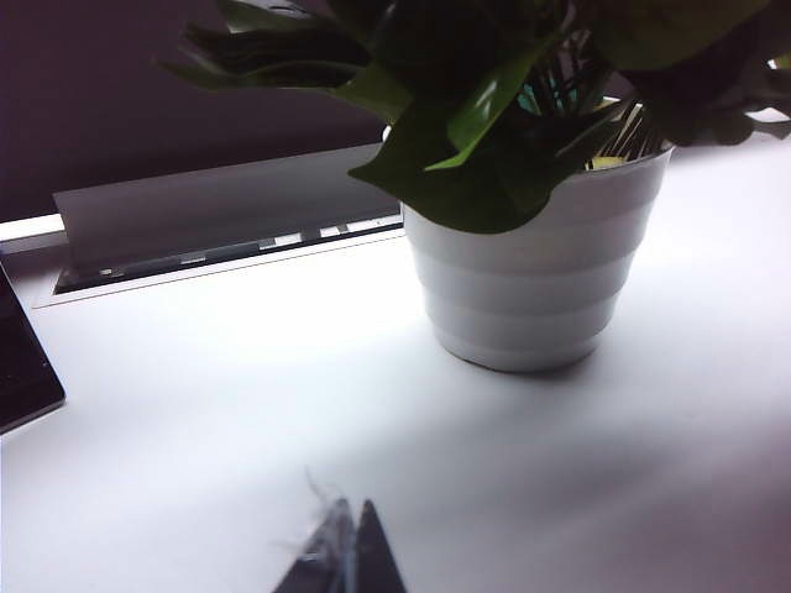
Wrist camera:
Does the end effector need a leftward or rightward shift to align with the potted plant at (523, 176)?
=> right
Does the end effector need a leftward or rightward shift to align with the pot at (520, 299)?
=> right
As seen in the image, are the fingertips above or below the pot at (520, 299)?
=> below
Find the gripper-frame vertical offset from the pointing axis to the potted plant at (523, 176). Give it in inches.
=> 1.0 up
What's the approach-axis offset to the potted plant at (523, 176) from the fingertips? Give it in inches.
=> 4.4
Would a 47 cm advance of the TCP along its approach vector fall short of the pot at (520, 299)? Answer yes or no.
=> no
